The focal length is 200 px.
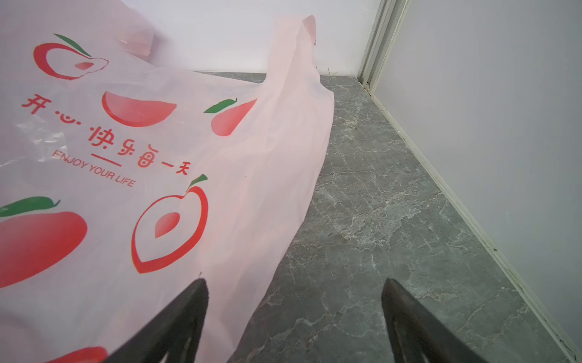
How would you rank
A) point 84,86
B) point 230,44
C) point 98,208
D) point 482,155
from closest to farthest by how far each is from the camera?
point 98,208 < point 84,86 < point 482,155 < point 230,44

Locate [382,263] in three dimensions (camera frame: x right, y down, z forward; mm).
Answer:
(77, 72, 178)

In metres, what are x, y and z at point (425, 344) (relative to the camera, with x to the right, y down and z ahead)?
(0.042, 0.051, 0.065)

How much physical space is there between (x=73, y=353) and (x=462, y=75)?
428 mm

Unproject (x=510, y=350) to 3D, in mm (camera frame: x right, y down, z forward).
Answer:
(158, 120, 149)

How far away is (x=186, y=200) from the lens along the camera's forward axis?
0.177 m

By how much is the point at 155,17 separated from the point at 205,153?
0.279 m

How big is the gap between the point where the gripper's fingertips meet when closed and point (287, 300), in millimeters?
69

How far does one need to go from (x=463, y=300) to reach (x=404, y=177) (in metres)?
0.125

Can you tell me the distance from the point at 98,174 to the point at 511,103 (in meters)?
0.404

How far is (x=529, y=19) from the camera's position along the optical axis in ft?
0.642

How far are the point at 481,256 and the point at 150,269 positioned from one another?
0.286 m

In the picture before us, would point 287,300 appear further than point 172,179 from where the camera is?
No

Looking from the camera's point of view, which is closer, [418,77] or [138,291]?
[138,291]

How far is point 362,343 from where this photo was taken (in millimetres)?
141

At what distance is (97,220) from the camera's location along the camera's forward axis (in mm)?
164

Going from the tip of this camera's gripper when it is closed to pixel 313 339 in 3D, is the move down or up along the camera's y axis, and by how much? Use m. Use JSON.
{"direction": "down", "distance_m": 0.055}

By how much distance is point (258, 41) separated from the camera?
0.377 metres

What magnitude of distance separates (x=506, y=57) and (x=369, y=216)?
0.701ft

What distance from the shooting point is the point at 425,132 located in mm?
305

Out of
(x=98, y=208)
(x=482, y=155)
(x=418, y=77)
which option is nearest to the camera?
(x=98, y=208)

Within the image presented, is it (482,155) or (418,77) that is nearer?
(482,155)

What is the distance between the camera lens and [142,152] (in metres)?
0.197

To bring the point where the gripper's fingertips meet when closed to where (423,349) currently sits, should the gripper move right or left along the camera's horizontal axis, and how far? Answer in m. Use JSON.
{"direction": "right", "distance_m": 0.044}

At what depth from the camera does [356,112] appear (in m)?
0.330

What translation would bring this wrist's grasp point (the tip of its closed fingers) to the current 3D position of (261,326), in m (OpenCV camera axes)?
(-0.021, 0.047, 0.046)

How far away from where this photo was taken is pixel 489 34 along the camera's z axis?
23.0 cm
